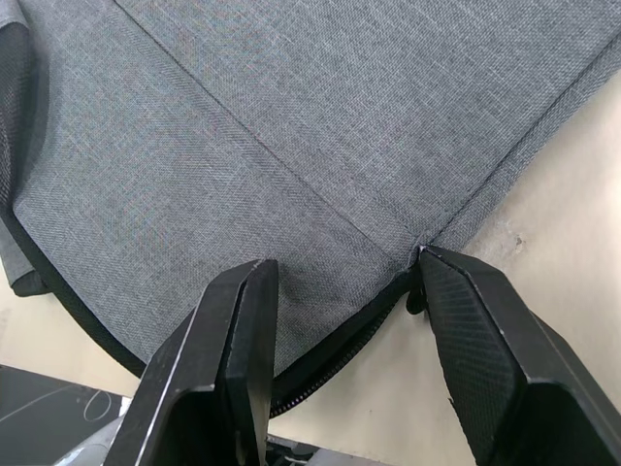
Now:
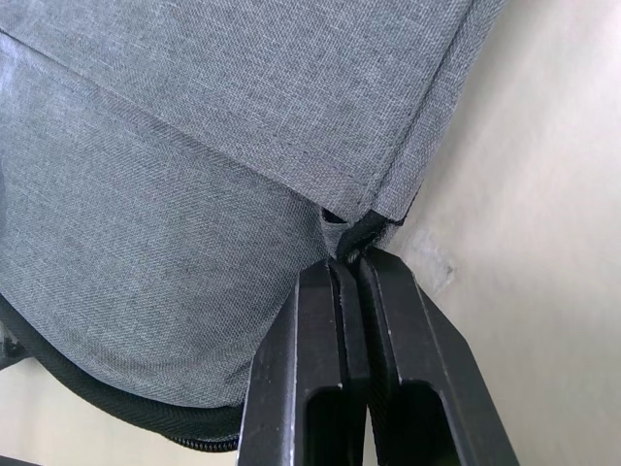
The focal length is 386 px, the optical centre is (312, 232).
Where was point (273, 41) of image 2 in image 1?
[369, 98]
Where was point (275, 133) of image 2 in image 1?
[352, 176]
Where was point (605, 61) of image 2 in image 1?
out of view
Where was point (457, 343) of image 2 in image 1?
on the gripper
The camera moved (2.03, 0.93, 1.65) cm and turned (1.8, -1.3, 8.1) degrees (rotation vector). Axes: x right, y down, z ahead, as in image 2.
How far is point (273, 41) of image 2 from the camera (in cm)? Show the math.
Match in image 1: (369, 98)
Lens distortion: small
With the camera's turn undone = (369, 98) rotated by (-1.8, 1.3, -8.1) degrees = (359, 104)
Shift in x = 359 - 273 = 86 px
Pixels from centre = 359 - 312 = 47 px
Depth = (focal length × move right - pixels from centre × move ahead) / shift = (386 × 2.03 - 47 × 1.65) / 86 = (783.58 - 77.55) / 86 = 706.03 / 86 = 8.2 cm
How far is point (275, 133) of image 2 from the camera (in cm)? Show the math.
Match in image 1: (352, 176)
Lens distortion: small
With the camera's turn undone = (352, 176) rotated by (-1.8, 1.3, -8.1) degrees = (353, 182)
Shift in x = 353 - 275 = 78 px
Pixels from centre = 353 - 312 = 41 px
Depth = (focal length × move right - pixels from centre × move ahead) / shift = (386 × 2.03 - 41 × 1.65) / 78 = (783.58 - 67.65) / 78 = 715.93 / 78 = 9.2 cm
